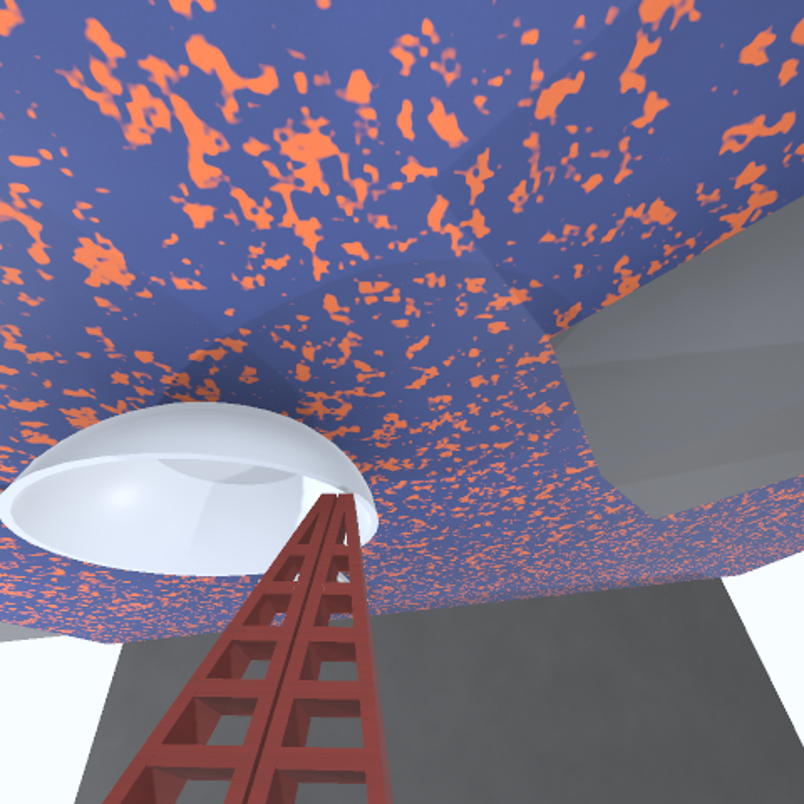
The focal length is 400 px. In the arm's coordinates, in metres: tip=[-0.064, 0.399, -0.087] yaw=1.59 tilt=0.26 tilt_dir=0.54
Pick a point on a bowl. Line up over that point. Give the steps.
Bowl: at (181, 494)
Where the gripper would land: (340, 470)
Error right in the picture ~ -0.084 m
Error up in the picture ~ -0.046 m
Picture right, in the arm's axes = (cos(yaw), sin(yaw)) = (cos(1.59), sin(1.59)) = (-0.019, 1.000)
Picture up, in the arm's axes = (-sin(yaw), cos(yaw)) = (-1.000, -0.019)
Move = error right * picture right + error up * picture up = -0.084 * (-0.019, 1.000) + (-0.046) * (-1.000, -0.019) = (0.048, -0.083) m
New position = tip + move = (-0.064, 0.399) + (0.048, -0.083) = (-0.016, 0.316) m
Distance to move = sqrt(0.048**2 + (-0.083)**2) = 0.096 m
Already lined up (within 0.02 m)? 0.096 >= 0.02, so no
